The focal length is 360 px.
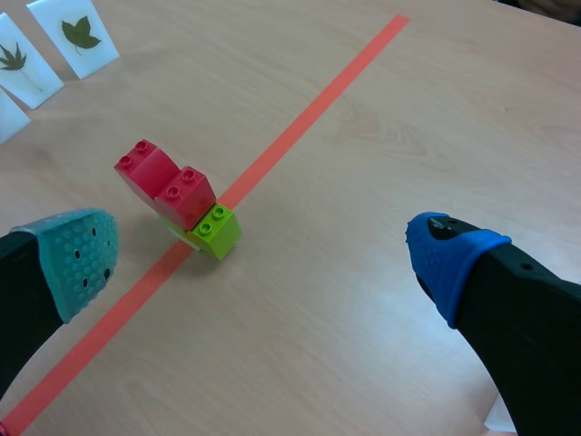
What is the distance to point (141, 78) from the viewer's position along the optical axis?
0.458 m

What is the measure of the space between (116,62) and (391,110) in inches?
14.62

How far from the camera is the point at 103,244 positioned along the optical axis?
10.5 cm

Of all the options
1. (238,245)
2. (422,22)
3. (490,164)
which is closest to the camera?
(238,245)

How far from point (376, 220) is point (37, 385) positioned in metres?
0.323

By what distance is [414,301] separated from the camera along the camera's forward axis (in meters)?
0.301

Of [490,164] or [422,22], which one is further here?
[422,22]

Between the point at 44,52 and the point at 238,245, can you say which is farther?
the point at 44,52

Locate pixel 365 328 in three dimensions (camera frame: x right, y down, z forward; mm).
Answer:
(57, 93, 294)

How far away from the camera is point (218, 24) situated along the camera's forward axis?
0.505 meters

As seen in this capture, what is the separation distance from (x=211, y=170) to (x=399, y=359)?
257mm

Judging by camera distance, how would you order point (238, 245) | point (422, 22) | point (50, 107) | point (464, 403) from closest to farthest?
point (464, 403) → point (238, 245) → point (50, 107) → point (422, 22)

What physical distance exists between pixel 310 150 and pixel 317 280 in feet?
0.479

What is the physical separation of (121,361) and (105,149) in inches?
9.37

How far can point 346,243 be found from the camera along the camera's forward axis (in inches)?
13.03

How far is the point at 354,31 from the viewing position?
18.84 inches

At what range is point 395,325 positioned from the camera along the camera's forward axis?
293 mm

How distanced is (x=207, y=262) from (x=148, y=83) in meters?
0.270

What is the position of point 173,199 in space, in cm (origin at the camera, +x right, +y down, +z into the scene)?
(-8.6, -1.2, 25.0)

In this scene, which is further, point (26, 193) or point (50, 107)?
point (50, 107)

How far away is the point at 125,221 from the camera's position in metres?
0.357

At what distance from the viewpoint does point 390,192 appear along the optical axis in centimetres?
35.5

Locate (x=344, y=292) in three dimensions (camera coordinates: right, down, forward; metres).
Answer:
(0.042, 0.066, 0.309)
